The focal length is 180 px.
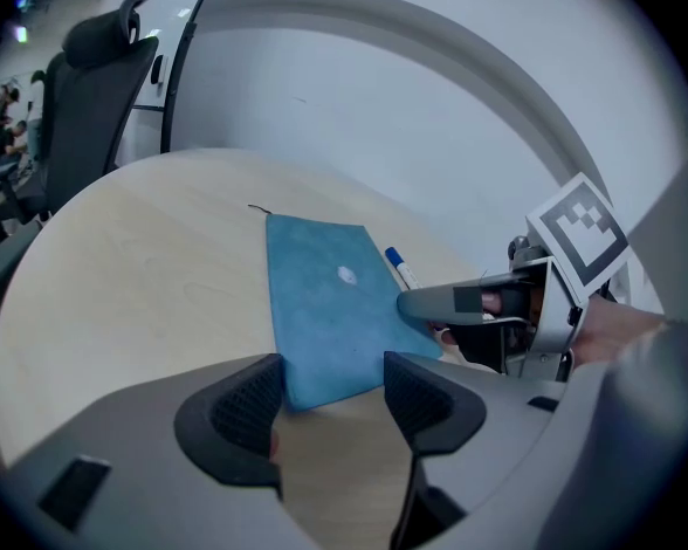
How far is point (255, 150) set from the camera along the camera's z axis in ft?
2.468

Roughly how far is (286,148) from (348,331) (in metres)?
0.935

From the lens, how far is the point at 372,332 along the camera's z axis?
0.148 meters

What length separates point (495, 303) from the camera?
0.110 meters

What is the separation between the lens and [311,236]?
0.212 meters

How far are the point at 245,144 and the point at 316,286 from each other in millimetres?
1056

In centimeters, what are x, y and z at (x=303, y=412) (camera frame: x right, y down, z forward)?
(-2.6, 9.1, 9.9)

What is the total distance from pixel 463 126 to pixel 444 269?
67.1cm

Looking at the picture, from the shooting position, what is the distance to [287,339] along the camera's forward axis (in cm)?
11.4

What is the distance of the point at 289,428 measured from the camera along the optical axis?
8.5 centimetres

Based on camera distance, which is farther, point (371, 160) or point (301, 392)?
point (371, 160)

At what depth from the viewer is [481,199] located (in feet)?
2.154

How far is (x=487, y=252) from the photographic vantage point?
773 mm

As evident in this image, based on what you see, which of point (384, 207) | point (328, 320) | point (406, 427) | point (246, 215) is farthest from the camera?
point (384, 207)

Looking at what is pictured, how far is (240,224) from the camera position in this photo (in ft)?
0.618

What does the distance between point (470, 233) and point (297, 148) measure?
3.061 ft

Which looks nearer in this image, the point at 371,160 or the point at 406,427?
the point at 406,427

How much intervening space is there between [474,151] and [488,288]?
82.2cm

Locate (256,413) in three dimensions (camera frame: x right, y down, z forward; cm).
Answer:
(-3.8, 6.2, 6.2)

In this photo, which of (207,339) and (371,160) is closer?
(207,339)

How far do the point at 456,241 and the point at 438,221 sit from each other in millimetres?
145

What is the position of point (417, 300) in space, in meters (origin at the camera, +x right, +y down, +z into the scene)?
(0.069, 0.024, 0.160)

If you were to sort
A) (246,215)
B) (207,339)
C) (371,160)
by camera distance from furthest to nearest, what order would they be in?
(371,160) → (246,215) → (207,339)
